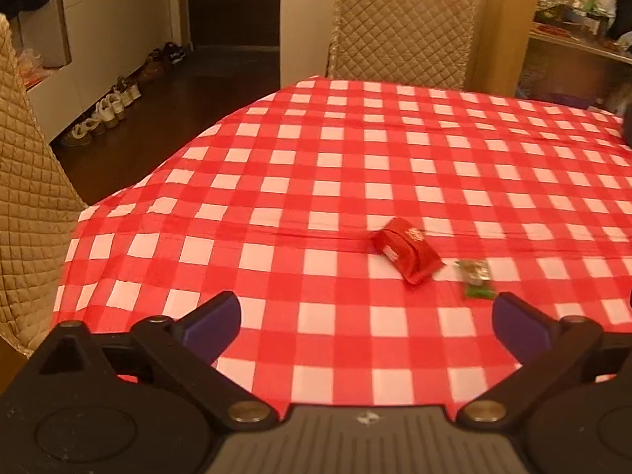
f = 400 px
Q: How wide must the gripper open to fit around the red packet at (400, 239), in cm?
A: Approximately 3.6 centimeters.
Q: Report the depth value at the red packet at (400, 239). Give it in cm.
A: Approximately 33.8 centimeters.
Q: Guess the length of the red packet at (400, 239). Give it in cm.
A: Approximately 5.7 centimeters.
